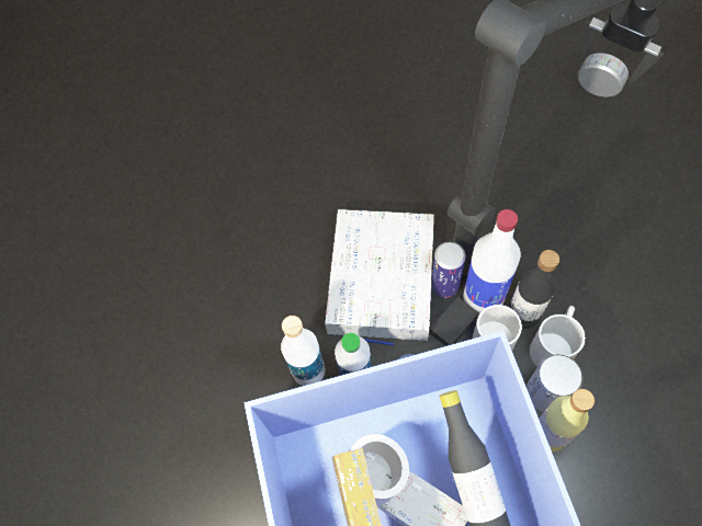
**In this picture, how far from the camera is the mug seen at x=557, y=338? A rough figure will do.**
Its depth is about 124 cm.

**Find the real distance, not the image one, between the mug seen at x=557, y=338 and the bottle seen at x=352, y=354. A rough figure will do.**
approx 40 cm

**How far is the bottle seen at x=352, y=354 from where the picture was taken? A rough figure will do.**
That's 111 cm.

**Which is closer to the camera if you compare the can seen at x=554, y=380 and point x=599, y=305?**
The can seen at x=554, y=380, it seems.

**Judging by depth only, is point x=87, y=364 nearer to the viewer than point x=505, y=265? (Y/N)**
N

